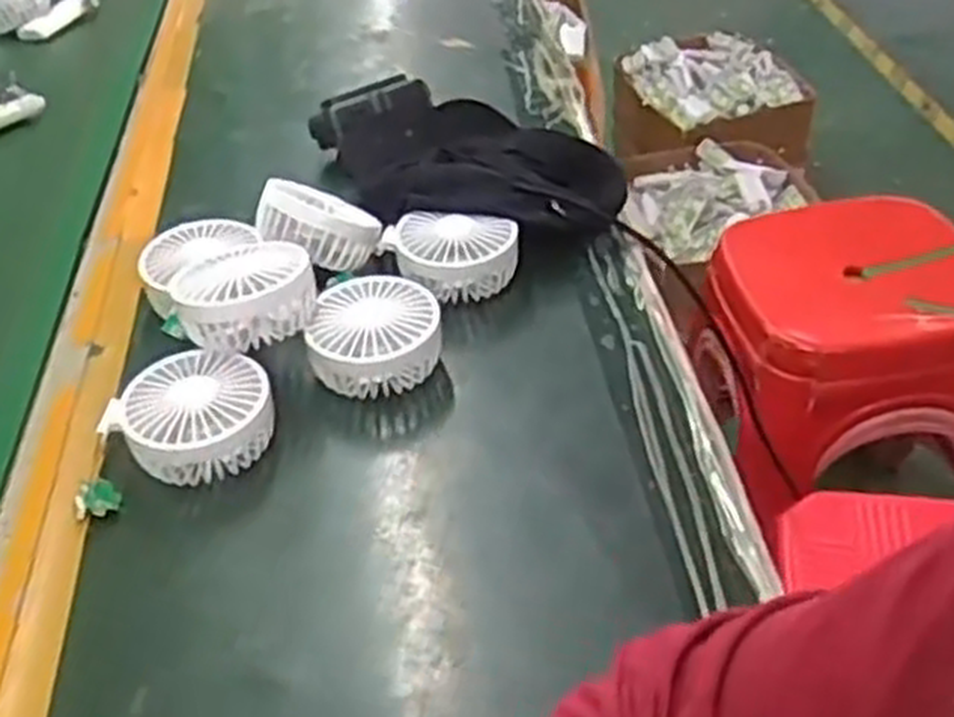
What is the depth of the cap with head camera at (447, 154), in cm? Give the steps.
Endpoints: (310, 117), (606, 226)
True size ~ 25.7 cm
Apparent size = sqrt((606 - 310)**2 + (226 - 117)**2) = 315 px
Focal length ~ 1010 px
Distance = focal length * true size / apparent size = 1010 * 25.7 / 315 = 82.4 cm
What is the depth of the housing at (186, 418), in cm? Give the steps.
Endpoints: (99, 421), (275, 421)
True size ~ 10.9 cm
Apparent size = 275 - 99 = 176 px
Distance = focal length * true size / apparent size = 1010 * 10.9 / 176 = 62.6 cm
